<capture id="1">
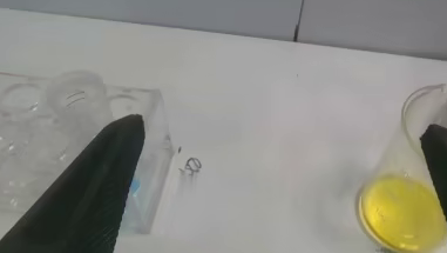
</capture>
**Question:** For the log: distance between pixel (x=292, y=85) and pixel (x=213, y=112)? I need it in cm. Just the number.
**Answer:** 9.1

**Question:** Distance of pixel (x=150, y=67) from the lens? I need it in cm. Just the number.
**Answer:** 41.7

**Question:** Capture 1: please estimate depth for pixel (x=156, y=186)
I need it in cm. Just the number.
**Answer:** 31.3

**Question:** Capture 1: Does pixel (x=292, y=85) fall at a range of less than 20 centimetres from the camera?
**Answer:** Nope

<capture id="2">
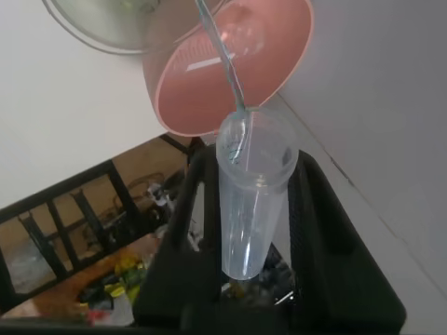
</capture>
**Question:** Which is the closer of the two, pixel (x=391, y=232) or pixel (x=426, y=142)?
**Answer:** pixel (x=426, y=142)

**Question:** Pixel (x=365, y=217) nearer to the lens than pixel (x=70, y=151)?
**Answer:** Nope

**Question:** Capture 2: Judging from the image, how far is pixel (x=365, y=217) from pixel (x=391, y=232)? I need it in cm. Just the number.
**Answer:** 4.1

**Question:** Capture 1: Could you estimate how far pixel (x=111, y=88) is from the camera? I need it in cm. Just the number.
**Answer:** 39.6

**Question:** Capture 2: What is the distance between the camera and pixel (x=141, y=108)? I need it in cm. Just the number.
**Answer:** 33.7

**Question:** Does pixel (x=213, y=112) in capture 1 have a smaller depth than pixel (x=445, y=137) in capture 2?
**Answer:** Nope

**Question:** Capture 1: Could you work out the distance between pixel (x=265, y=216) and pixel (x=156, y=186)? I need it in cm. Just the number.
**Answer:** 9.2

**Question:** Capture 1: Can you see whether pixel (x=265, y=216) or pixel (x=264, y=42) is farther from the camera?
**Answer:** pixel (x=264, y=42)

